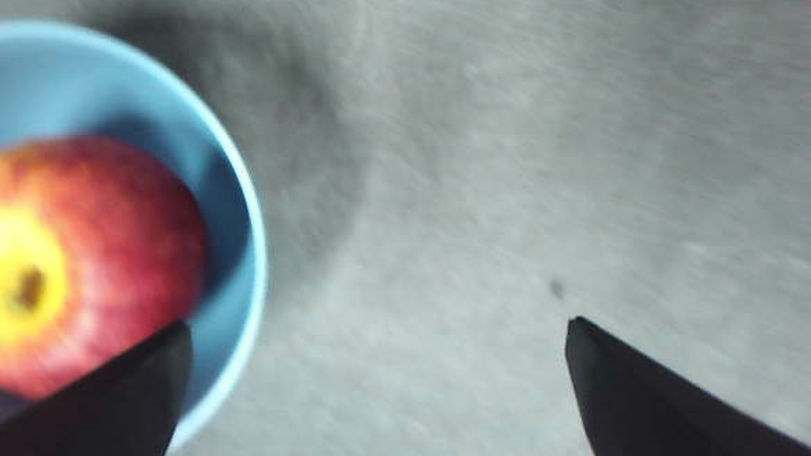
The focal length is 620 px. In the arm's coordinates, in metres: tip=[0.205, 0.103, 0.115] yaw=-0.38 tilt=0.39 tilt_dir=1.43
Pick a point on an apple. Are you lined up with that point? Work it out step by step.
Apple: at (65, 245)
Going straight down, the gripper lands at: (404, 276)
Offset right in the picture ~ -0.078 m
Offset up in the picture ~ 0.014 m
Picture right, in the arm's axes = (cos(yaw), sin(yaw)) = (cos(-0.38), sin(-0.38)) = (0.929, -0.371)
Picture up, in the arm's axes = (-sin(yaw), cos(yaw)) = (0.371, 0.929)
Move = offset right * picture right + offset up * picture up = -0.078 * (0.929, -0.371) + 0.014 * (0.371, 0.929) = (-0.067, 0.042) m
New position = tip + move = (0.205, 0.103) + (-0.067, 0.042) = (0.138, 0.145) m
Length of the move = sqrt((-0.067)**2 + 0.042**2) = 0.079 m
Lined up (within 0.02 m)? 0.079 >= 0.02, so no
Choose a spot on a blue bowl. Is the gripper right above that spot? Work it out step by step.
Blue bowl: at (7, 82)
Going straight down, the gripper lands at: (404, 276)
Offset right in the picture ~ -0.117 m
Offset up in the picture ~ 0.060 m
Picture right, in the arm's axes = (cos(yaw), sin(yaw)) = (cos(-0.38), sin(-0.38)) = (0.929, -0.371)
Picture up, in the arm's axes = (-sin(yaw), cos(yaw)) = (0.371, 0.929)
Move = offset right * picture right + offset up * picture up = -0.117 * (0.929, -0.371) + 0.060 * (0.371, 0.929) = (-0.086, 0.099) m
New position = tip + move = (0.205, 0.103) + (-0.086, 0.099) = (0.119, 0.202) m
Length of the move = sqrt((-0.086)**2 + 0.099**2) = 0.131 m
Lined up (within 0.02 m)? 0.131 >= 0.02, so no
